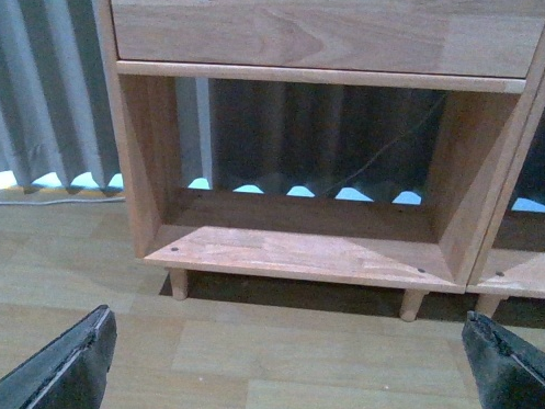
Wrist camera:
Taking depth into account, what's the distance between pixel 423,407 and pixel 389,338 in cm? Approx. 16.0 cm.
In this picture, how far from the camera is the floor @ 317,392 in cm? Approx. 72.5 cm.
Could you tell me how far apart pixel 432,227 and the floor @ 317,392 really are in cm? Approx. 40.3 cm.
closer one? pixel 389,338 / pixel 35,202 Pixel 389,338.
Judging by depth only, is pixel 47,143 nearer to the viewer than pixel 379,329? No.
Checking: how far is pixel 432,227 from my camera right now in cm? Approx. 89.7 cm.
